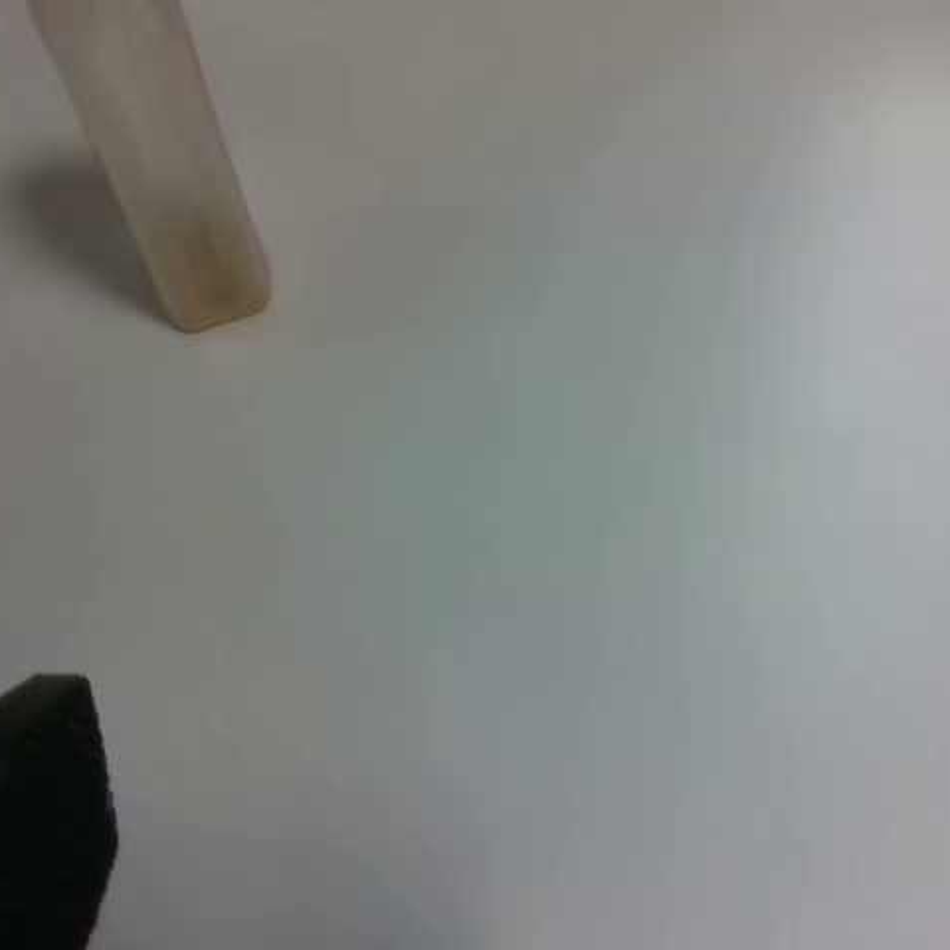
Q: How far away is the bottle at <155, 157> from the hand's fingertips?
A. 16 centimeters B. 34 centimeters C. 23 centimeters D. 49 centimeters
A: B
